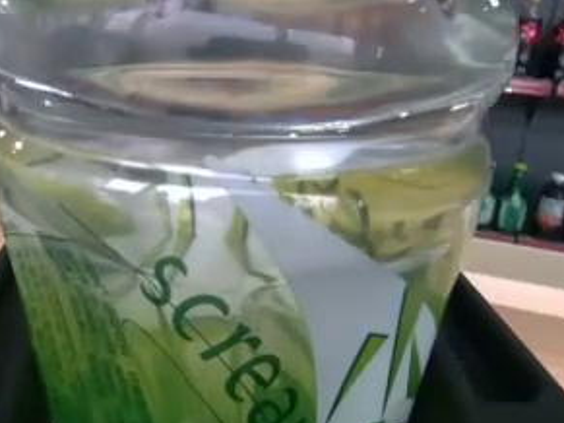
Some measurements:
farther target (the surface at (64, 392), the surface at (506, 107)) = The surface at (506, 107)
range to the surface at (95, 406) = 7.9 cm
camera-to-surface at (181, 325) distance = 7.2 cm
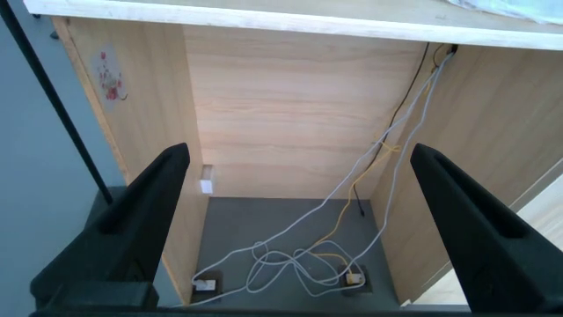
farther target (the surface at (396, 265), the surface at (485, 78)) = The surface at (396, 265)
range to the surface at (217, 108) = 98.7 cm
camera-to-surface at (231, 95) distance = 95.5 cm
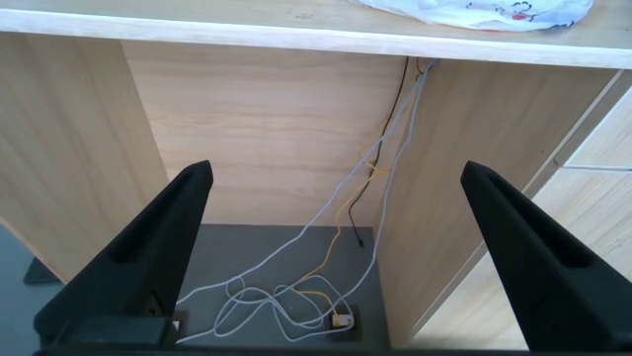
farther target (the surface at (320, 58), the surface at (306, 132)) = The surface at (306, 132)
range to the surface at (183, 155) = 104.0 cm
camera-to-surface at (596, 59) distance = 31.0 cm
